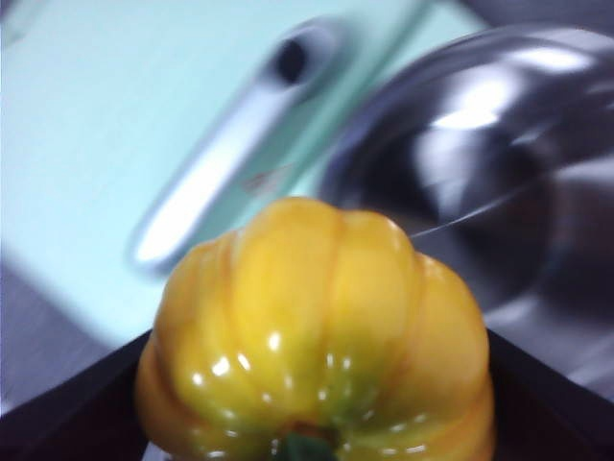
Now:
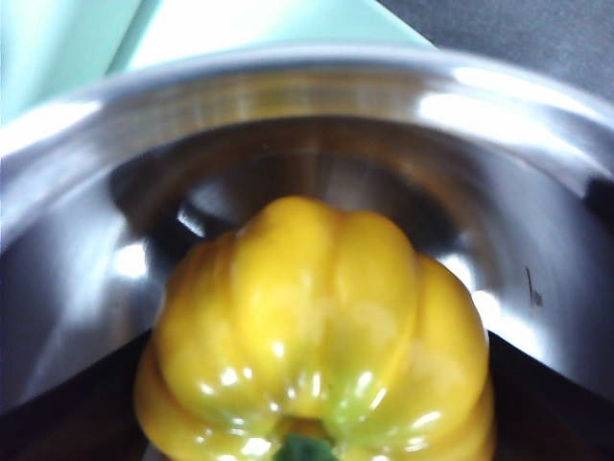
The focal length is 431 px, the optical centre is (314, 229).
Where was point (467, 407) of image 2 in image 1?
moved
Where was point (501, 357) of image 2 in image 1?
on the gripper
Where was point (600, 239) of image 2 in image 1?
out of view
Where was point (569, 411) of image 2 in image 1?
on the gripper
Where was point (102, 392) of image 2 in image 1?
on the gripper
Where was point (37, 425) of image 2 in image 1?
on the gripper
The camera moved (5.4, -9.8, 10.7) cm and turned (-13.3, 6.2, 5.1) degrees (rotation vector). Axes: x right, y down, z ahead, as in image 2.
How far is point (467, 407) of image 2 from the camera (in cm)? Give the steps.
Match in image 1: it moved, so can't triangulate
Depth ≈ 7.6 cm
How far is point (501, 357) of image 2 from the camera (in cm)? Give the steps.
Match in image 1: it moves with the camera, so can't triangulate
Depth ≈ 9.7 cm
